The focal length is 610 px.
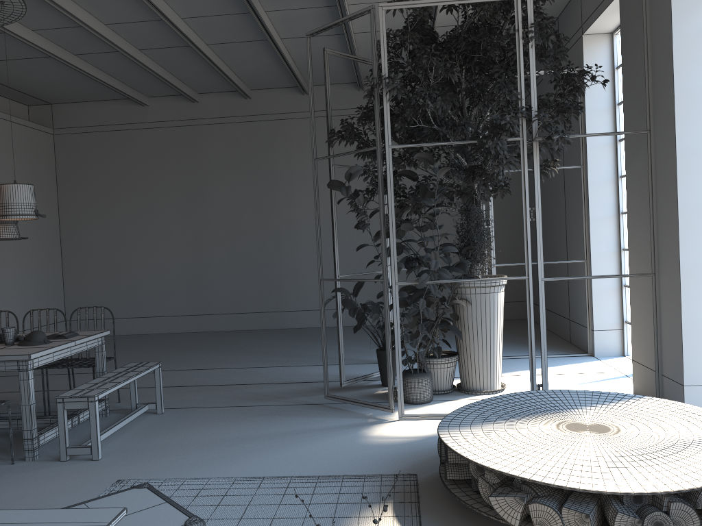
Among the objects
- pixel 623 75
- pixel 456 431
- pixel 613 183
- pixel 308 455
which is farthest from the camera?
pixel 613 183

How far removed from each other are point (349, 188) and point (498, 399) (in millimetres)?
1981

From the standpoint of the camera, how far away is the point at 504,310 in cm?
1071

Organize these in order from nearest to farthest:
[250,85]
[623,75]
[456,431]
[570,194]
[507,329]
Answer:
1. [456,431]
2. [623,75]
3. [570,194]
4. [507,329]
5. [250,85]

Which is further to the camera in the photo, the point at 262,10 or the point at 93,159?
the point at 93,159

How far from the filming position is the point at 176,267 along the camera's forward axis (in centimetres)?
1113

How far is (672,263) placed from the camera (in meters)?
4.57

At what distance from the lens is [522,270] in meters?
10.7

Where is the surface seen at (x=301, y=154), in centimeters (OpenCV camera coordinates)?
(-88, -194, 1088)

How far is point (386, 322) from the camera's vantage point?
5.03 meters

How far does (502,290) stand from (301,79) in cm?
594

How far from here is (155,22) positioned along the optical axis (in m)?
7.51

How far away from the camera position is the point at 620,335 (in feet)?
23.4

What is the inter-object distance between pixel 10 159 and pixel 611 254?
919 cm

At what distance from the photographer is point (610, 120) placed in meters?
7.06

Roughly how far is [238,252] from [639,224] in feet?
24.3

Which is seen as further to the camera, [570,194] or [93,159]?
[93,159]

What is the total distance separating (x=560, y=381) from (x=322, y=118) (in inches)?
260

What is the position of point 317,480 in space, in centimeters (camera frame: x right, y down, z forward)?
(-21, 137, 382)

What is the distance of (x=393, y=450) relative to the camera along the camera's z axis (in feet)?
14.1

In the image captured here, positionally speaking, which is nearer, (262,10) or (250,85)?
(262,10)

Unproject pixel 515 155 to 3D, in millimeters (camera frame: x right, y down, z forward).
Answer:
(1309, -856, 4848)

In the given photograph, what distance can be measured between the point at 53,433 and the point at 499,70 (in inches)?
186
